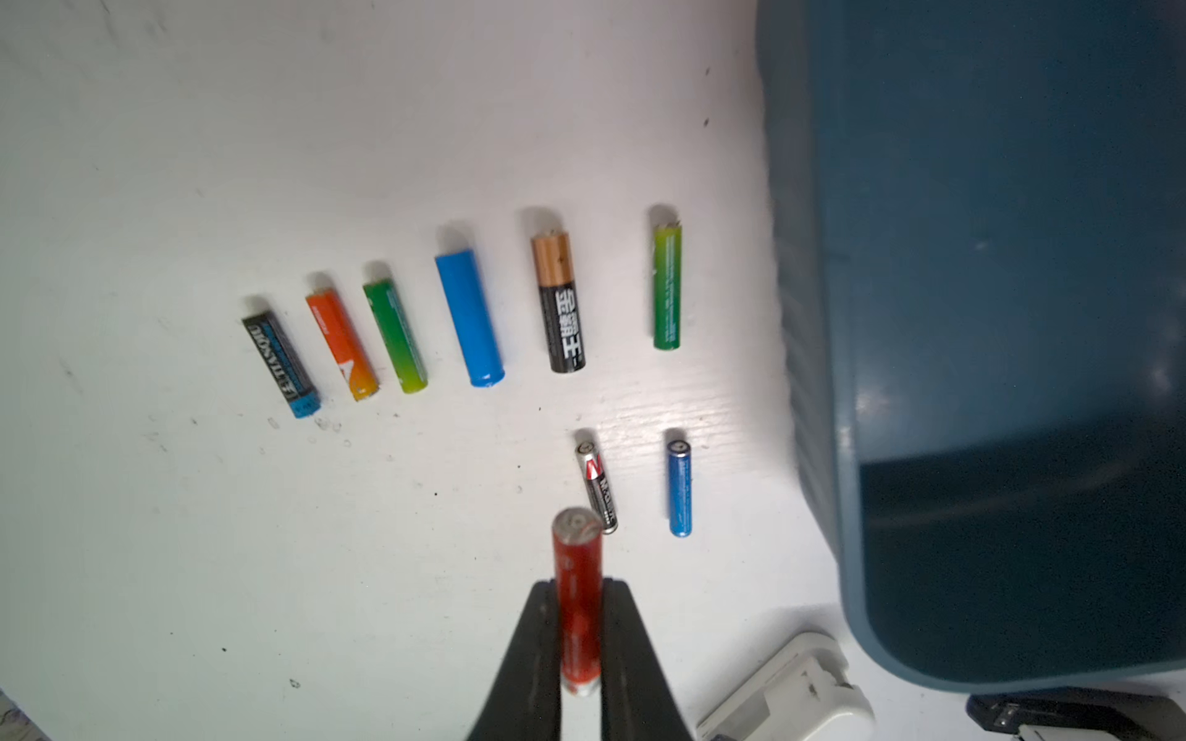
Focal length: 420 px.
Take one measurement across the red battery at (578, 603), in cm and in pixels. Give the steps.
Actual span ≈ 3.9 cm
Endpoints: (578, 507), (578, 694)
Span in pixels = 694 - 507 = 187 px
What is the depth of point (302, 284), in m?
0.163
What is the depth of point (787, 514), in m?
0.194
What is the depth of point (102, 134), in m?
0.146
